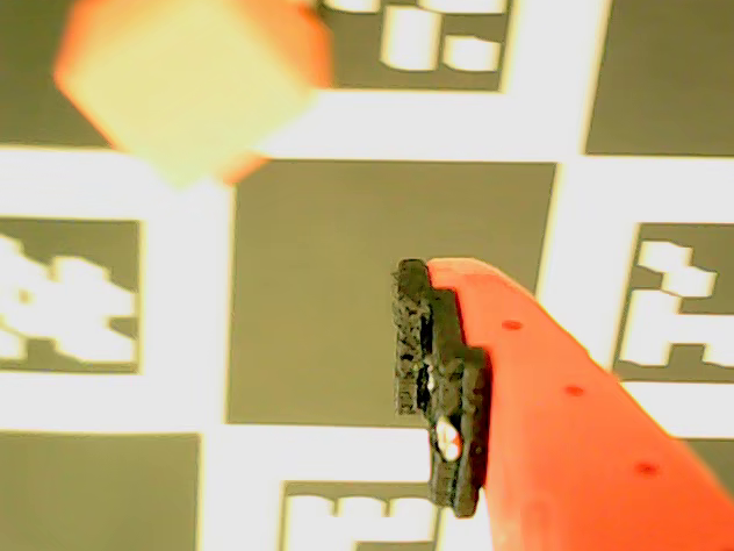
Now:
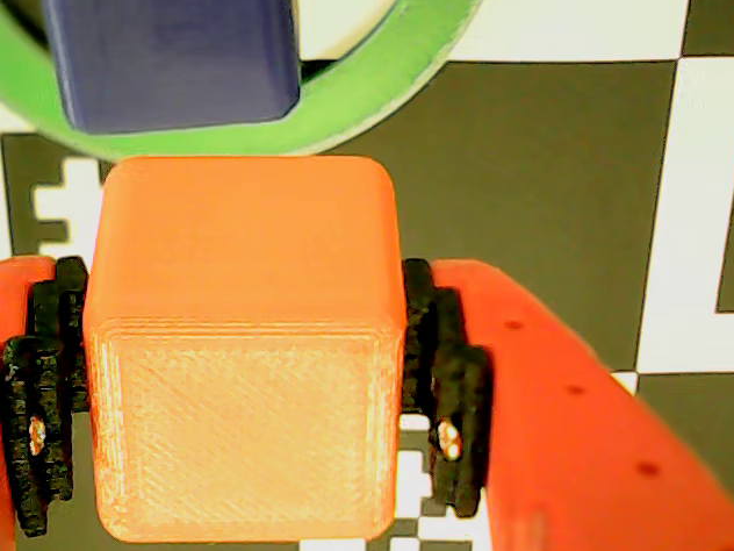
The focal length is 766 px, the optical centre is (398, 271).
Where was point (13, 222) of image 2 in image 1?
out of view
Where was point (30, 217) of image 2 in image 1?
out of view
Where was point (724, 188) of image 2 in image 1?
[423, 29]
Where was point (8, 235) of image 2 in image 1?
out of view
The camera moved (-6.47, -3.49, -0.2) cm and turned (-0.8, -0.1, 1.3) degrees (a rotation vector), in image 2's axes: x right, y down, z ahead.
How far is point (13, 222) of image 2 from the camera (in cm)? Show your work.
Same point in image 1: out of view, so can't triangulate
Estimated depth ≈ 15.2 cm
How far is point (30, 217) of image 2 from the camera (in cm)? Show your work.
Same point in image 1: out of view, so can't triangulate
Estimated depth ≈ 15.2 cm
